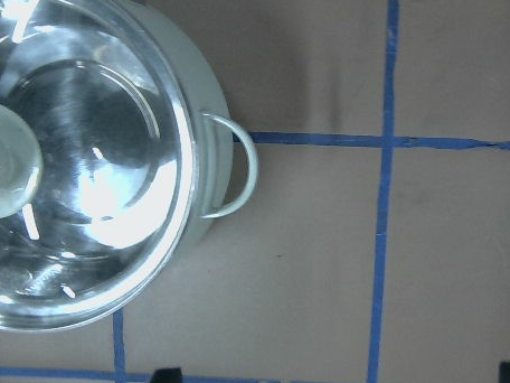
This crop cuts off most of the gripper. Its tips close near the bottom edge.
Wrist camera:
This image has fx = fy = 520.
Measured sideways from the fingers, the position of the lid at <41, 44> is 207 millimetres to the left.
The forward distance from the fingertips along the gripper's pointing direction to the lid at <41, 44> is 245 millimetres.
In the end effector frame, the vertical misalignment between the approach axis and the lid at <41, 44> is 146 millimetres up.
